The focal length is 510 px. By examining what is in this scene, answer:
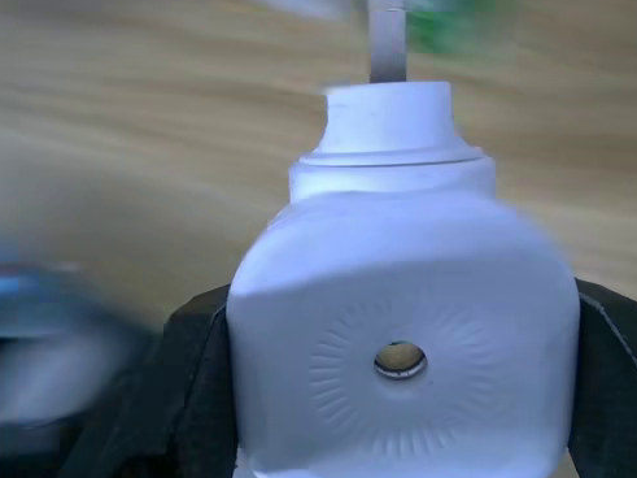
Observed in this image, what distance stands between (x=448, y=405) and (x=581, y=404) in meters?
0.02

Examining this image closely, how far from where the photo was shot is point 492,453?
0.08 m

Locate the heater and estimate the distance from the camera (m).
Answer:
[402, 359], 0.082 m

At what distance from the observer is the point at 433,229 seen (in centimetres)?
7.5

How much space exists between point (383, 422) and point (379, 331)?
0.02m

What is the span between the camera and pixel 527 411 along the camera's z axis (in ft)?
0.26

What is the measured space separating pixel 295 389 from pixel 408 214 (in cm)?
3.3

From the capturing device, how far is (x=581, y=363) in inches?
3.19

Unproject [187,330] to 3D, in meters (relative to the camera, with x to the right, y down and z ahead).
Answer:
(-0.020, 0.014, 0.078)

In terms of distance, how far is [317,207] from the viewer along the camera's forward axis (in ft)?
0.27

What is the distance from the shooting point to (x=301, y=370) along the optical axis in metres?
0.08

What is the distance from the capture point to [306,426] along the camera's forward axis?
0.08 metres

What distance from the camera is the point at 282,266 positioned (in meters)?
0.08

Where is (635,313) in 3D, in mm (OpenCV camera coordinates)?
(48, 11, 73)
